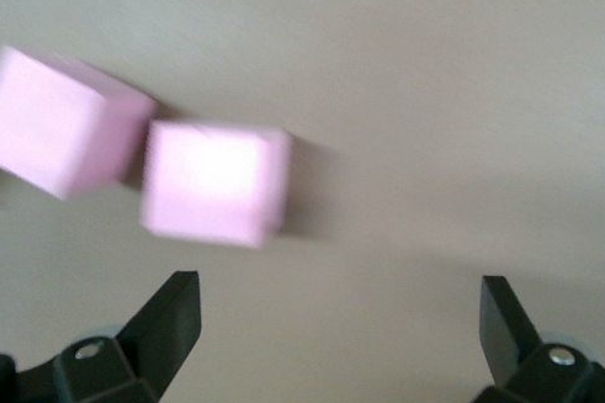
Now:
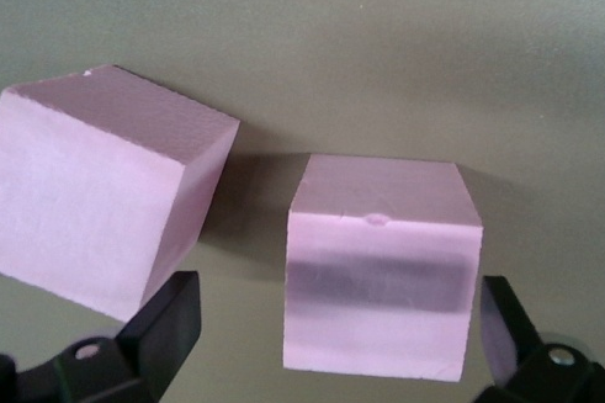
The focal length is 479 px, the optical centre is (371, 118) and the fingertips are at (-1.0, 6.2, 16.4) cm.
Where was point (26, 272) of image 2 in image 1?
[2, 160]
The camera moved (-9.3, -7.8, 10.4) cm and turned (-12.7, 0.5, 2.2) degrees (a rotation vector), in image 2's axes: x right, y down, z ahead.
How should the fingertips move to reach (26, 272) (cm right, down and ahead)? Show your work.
Same point in image 1: (2, 160)
Lens distortion: small
Corrected for the turn = (2, 160) rotated by (12.7, -0.5, -2.2) degrees = (-6, 68)
Parallax in y = 68 - 272 = -204 px
Pixels from centre = 68 - 118 = -50 px
Depth = (focal length · move down - pixels from centre · move ahead) / parallax = (479 · (-7.8) - (-50) · 10.4) / (-204) = (-3736.2 - (-520)) / (-204) = -3216.2 / (-204) = 15.8 cm
Right of the camera ≈ -11.5 cm
Down from the camera ≈ 5.2 cm
From the fingertips = (right, down, depth) - fingertips = (-11.5, 5.2, 15.8) - (-1.0, 6.2, 16.4) = (-10.5, -1.0, -0.6) cm
Between the fingers? no
